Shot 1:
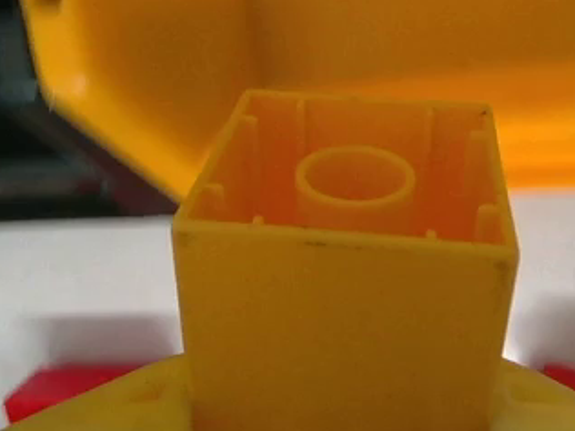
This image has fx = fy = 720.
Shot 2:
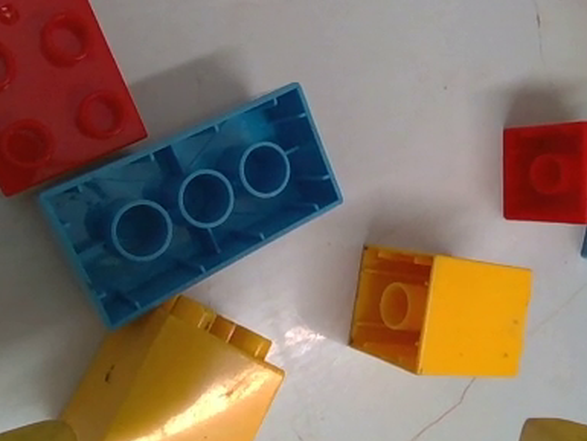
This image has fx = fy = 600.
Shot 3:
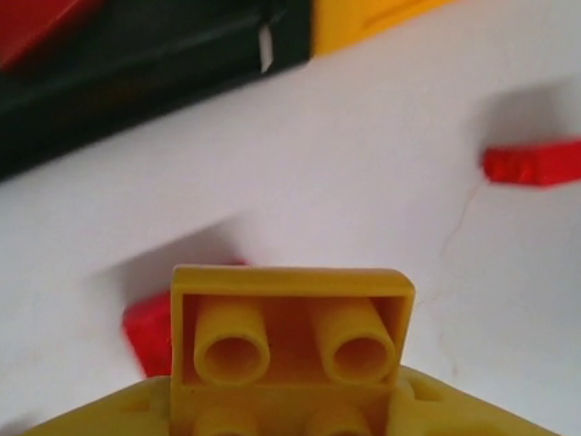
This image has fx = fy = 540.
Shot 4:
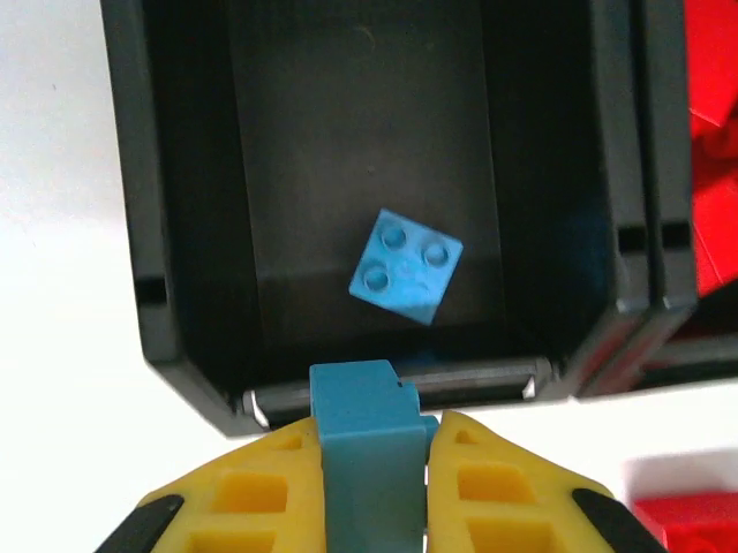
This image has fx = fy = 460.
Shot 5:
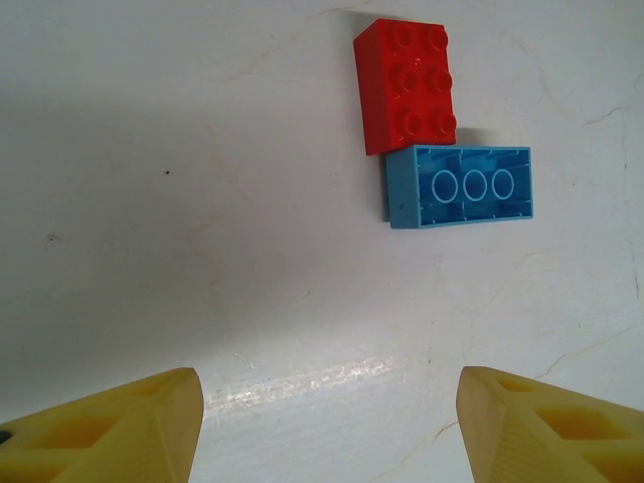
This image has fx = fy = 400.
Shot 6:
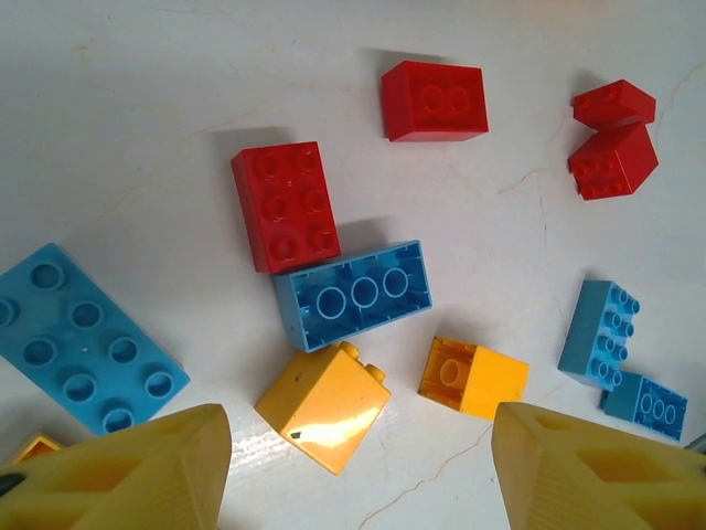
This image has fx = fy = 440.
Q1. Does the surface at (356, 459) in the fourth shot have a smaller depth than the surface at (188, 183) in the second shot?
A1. Yes.

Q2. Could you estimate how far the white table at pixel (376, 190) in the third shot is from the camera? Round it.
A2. About 0.22 m.

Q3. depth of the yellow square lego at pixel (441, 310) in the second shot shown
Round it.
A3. About 0.16 m.

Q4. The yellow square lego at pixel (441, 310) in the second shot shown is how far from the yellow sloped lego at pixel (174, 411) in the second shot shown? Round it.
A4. About 0.07 m.

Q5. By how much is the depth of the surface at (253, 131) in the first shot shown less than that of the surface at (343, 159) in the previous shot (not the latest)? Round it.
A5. 0.07 m.

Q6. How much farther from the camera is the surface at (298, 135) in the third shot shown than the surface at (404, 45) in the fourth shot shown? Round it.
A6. 0.03 m.

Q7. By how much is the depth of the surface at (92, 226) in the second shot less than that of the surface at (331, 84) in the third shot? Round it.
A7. 0.08 m.

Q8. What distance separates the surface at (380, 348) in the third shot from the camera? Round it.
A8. About 0.07 m.

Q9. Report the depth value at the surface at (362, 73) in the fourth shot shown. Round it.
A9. About 0.17 m.

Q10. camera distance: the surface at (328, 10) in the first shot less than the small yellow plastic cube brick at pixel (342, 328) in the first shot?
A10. No.

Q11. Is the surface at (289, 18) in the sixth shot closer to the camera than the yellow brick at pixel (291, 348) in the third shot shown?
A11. No.

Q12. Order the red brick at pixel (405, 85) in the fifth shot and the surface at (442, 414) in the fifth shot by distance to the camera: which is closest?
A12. The red brick at pixel (405, 85) in the fifth shot.

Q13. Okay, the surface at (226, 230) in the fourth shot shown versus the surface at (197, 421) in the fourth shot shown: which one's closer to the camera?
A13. The surface at (226, 230) in the fourth shot shown.

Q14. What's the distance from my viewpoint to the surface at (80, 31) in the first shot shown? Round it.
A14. About 0.11 m.

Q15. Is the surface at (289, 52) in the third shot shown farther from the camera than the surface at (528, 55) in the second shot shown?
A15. No.

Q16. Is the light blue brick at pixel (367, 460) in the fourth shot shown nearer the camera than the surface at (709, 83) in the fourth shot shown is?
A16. Yes.

